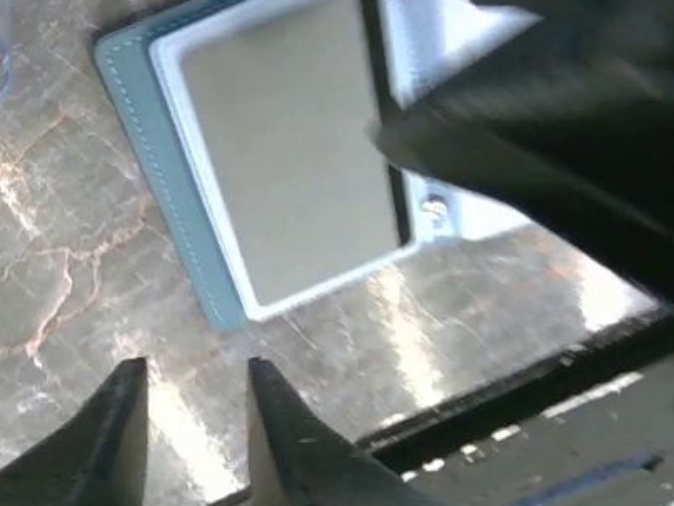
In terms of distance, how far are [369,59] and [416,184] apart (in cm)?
4.3

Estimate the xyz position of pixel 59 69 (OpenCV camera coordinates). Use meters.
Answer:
(-0.071, -0.047, 0.177)

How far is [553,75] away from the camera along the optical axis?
0.096 metres

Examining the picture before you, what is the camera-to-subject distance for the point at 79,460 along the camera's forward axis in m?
0.087

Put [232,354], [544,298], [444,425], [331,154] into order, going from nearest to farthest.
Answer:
[331,154]
[232,354]
[544,298]
[444,425]

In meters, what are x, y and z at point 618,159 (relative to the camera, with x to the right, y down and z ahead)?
(0.038, -0.013, 0.109)

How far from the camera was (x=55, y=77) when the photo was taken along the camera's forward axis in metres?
0.178

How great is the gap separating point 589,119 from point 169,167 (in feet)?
0.417

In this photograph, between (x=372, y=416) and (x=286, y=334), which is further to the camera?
(x=372, y=416)

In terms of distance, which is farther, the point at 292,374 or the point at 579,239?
the point at 292,374

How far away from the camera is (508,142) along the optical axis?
11.7cm

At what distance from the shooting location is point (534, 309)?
0.945 ft

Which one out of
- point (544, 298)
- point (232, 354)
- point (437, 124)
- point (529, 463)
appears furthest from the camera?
point (529, 463)

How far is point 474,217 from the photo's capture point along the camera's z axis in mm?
237

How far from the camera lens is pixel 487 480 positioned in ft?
1.120

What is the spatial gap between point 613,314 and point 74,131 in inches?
8.66

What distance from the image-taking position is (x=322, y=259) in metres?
0.226

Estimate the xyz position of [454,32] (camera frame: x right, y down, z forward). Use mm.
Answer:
(30, -58, 202)

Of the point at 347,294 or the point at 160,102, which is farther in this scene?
the point at 347,294

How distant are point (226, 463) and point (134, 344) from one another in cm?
7.4

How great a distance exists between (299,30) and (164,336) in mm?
107

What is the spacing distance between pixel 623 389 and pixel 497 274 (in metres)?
0.104

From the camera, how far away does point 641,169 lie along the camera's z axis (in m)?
0.109
